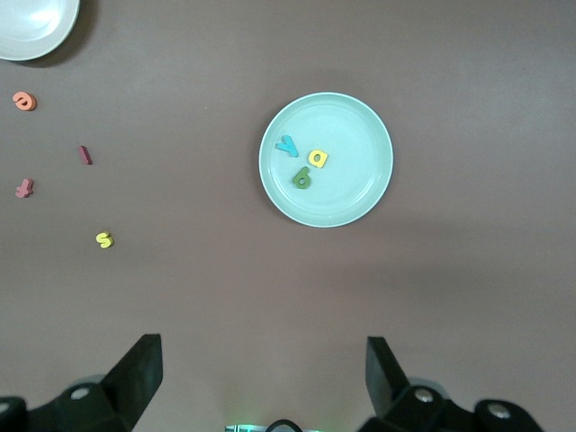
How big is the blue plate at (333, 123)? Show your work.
Physical size ≈ 19.8 cm
Edge pixels: (326, 93), (326, 227)
Apparent size = 227 − 93 = 134 px
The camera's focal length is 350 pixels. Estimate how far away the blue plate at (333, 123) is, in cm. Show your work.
Depth = focal length × physical size ÷ apparent size = 350 × 19.8 ÷ 134 = 51.7 cm
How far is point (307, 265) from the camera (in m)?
0.581
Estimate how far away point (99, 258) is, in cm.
57.9
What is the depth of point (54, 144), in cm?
53.2
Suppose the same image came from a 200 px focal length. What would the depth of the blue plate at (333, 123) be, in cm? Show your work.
Depth = focal length × physical size ÷ apparent size = 200 × 19.8 ÷ 134 = 29.6 cm
